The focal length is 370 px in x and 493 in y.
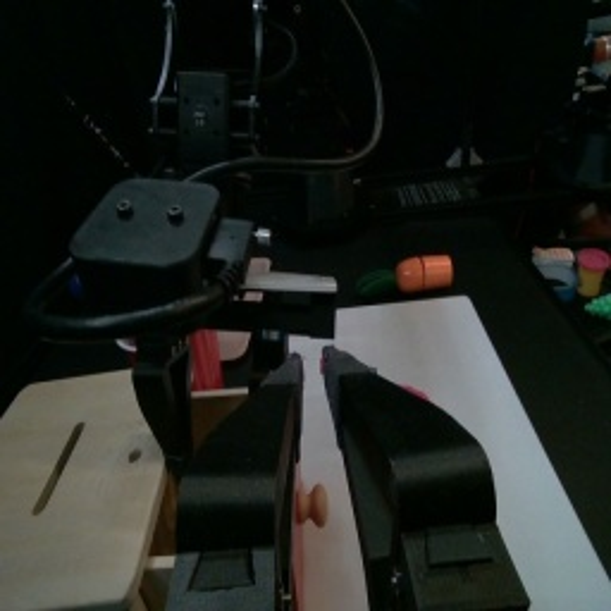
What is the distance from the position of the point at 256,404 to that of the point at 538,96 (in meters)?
0.923

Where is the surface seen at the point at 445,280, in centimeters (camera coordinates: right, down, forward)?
(19.1, -3.2, 51.6)

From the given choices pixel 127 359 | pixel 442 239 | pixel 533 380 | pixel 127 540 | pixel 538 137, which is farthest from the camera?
pixel 538 137

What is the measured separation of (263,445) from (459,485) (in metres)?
0.041

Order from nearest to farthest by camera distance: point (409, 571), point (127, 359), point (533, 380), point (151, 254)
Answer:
point (409, 571) < point (151, 254) < point (533, 380) < point (127, 359)

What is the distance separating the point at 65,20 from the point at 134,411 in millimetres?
717

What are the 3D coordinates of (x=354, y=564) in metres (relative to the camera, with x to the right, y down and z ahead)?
(0.036, 0.147, 0.286)

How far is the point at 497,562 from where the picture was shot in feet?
0.221

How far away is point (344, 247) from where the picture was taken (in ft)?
2.130

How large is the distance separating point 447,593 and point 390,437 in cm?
2.4

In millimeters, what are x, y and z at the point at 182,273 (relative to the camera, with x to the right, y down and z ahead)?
(-54, -12, 161)

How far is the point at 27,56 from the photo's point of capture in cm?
60.2

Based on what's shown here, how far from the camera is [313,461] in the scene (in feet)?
1.160

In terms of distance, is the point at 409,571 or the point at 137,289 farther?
the point at 137,289

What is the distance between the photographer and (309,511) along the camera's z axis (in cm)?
25.6

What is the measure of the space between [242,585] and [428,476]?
3.8 cm

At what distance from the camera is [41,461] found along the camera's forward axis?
24.3 cm

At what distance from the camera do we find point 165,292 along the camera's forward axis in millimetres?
163

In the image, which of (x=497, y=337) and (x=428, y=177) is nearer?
(x=497, y=337)

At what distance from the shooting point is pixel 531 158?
2.710 ft

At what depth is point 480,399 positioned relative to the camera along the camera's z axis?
1.253 ft

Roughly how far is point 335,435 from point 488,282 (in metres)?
0.305

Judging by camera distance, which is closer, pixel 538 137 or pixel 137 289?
pixel 137 289
